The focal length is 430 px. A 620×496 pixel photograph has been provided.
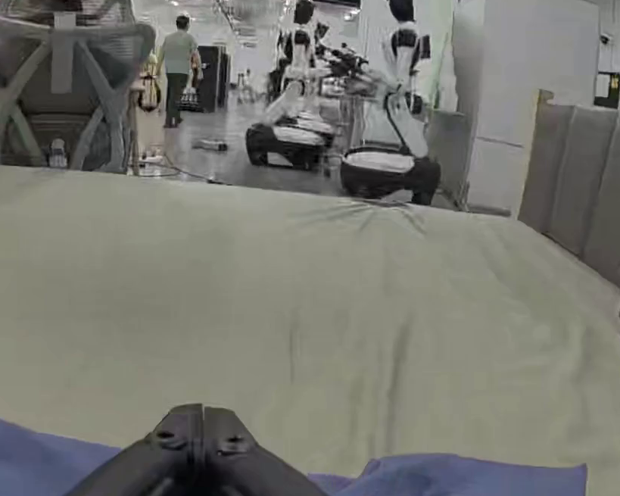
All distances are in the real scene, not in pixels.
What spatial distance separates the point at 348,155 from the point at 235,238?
2.423 m

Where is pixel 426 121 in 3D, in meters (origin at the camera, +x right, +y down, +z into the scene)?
(0.952, -0.972, 3.281)

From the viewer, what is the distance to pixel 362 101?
369.0cm

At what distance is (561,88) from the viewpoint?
277.9cm

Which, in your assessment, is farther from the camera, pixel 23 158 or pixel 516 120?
pixel 516 120

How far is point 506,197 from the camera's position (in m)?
3.082

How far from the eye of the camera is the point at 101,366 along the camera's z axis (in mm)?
372

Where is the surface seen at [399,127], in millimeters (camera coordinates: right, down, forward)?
(659, -838, 2985)

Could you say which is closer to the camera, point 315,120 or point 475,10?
point 475,10

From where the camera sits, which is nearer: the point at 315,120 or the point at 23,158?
the point at 23,158

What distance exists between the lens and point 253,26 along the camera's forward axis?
713.2 cm

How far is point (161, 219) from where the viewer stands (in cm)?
78.7

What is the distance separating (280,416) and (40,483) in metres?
0.208

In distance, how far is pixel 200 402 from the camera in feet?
1.187

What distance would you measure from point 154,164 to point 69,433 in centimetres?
328.6

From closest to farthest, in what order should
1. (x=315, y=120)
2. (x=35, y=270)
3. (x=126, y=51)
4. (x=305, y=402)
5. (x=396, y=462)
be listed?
(x=396, y=462)
(x=305, y=402)
(x=35, y=270)
(x=126, y=51)
(x=315, y=120)

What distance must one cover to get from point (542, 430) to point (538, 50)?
315.6 centimetres

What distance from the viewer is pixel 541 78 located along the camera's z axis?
2770 millimetres

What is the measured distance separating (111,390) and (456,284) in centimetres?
55.6

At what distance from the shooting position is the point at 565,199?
0.972 metres

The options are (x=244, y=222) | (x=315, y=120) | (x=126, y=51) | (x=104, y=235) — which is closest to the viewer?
(x=104, y=235)

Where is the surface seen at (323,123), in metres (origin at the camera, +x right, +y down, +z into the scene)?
(0.155, -1.171, 4.008)

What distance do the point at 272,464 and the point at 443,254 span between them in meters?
0.798
